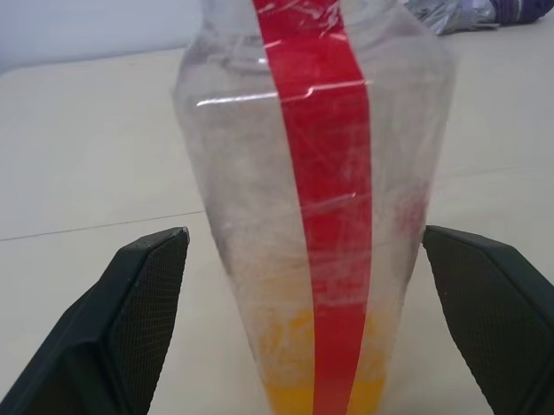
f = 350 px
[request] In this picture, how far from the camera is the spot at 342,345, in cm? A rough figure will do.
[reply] about 8 centimetres
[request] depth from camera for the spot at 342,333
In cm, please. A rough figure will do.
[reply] about 8 centimetres
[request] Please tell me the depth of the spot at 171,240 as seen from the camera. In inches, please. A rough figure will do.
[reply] about 3 inches
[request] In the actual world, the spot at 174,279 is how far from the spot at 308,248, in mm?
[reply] about 40 millimetres
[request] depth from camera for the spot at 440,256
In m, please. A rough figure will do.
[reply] about 0.09 metres
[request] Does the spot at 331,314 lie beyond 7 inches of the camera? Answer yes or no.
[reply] no
